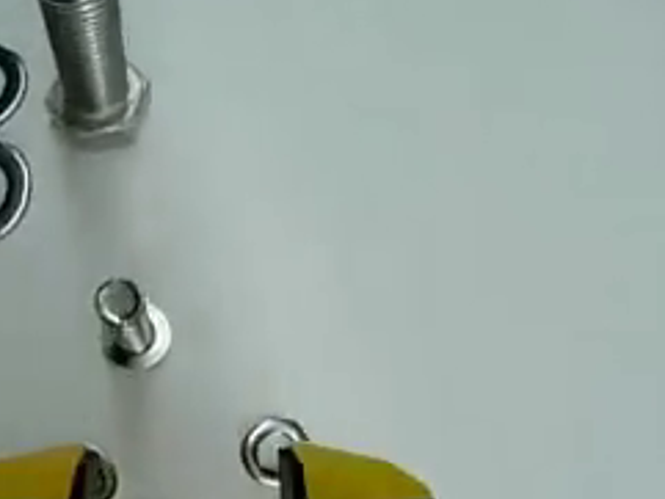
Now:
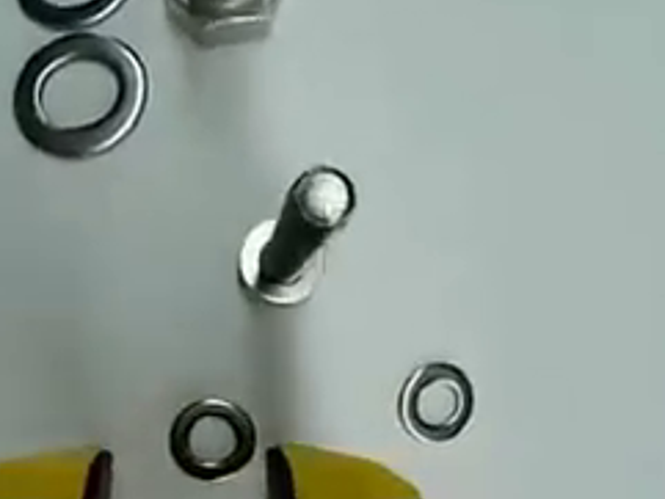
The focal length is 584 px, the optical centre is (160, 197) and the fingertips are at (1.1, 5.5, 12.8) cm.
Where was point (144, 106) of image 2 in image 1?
[29, 202]
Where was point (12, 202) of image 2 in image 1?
out of view
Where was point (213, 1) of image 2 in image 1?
[86, 113]
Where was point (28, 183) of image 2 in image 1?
out of view
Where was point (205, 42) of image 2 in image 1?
[82, 146]
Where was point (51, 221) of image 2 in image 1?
out of view
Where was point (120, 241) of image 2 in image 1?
[8, 315]
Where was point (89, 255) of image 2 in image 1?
out of view
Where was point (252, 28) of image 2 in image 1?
[118, 137]
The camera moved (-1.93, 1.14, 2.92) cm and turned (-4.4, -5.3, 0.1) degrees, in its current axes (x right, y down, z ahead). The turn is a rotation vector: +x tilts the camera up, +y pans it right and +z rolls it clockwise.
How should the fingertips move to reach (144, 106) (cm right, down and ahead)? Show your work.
In image 1: (29, 202)
Lens distortion: small
Corrected for the turn = (29, 202) rotated by (4.4, 5.3, -0.1) degrees = (85, 158)
Parallax in x = 85 − 144 = -59 px
Pixels from centre = 85 − 160 = -75 px
Depth = (focal length × move right − pixels from centre × move ahead) / parallax = (584 × (-1.93) − (-75) × 2.92) / (-59) = (-1127.12 − (-219)) / (-59) = -908.12 / (-59) = 15.4 cm
Right of the camera = (x − centre x) × depth / focal length = (144 − 160) × 15.4 / 584 = -0.4 cm
Down from the camera = (y − centre y) × depth / focal length = (106 − 197) × 15.4 / 584 = -2.4 cm
Offset = (right, down, depth) − fingertips = (-0.4, -2.4, 15.4) − (1.1, 5.5, 12.8) = (-1.5, -7.9, 2.6) cm
Would the fingertips close on that exact spot? no
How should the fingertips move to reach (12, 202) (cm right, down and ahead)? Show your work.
In image 1: out of view, so can't triangulate
Depth by eye ≈ 14.7 cm
Right of the camera = (x − centre x) × depth / focal length = (12 − 160) × 14.7 / 584 = -3.7 cm
Down from the camera = (y − centre y) × depth / focal length = (202 − 197) × 14.7 / 584 = 0.1 cm
Offset = (right, down, depth) − fingertips = (-3.7, 0.1, 14.7) − (1.1, 5.5, 12.8) = (-4.8, -5.4, 1.9) cm
Would the fingertips close on that exact spot? no
